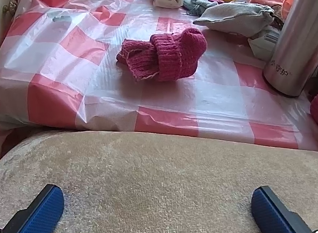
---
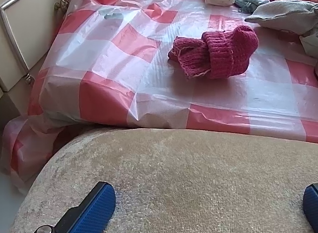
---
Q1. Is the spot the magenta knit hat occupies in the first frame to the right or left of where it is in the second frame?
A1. left

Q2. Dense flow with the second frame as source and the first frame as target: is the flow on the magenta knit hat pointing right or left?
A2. left

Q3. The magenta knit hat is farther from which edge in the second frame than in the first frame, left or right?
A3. left

